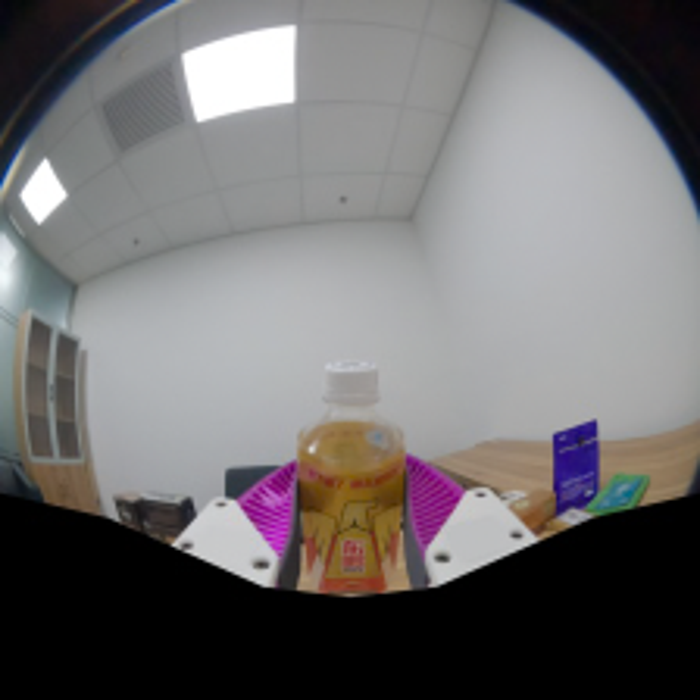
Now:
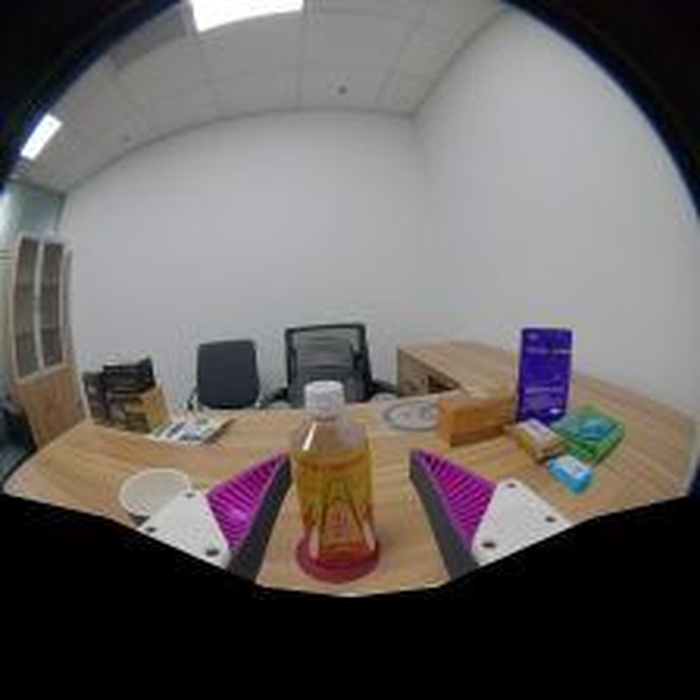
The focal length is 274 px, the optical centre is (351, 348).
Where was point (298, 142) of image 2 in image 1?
[306, 262]
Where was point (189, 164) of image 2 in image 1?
[201, 282]
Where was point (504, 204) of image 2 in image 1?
[511, 299]
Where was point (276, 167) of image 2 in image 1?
[288, 290]
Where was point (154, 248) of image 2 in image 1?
[173, 368]
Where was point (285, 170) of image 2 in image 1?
[298, 293]
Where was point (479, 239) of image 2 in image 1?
[492, 339]
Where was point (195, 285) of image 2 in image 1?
[218, 410]
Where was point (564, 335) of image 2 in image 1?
[590, 427]
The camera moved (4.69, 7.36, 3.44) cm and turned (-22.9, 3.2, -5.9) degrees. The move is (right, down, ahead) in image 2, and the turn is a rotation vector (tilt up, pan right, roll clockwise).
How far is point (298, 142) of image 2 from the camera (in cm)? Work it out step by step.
Same point in image 1: (306, 262)
Lens distortion: too large to triangulate
Depth by eye ≈ 144.3 cm
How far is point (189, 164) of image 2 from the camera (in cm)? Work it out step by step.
Same point in image 1: (201, 282)
Lens distortion: too large to triangulate
Depth by eye ≈ 131.8 cm
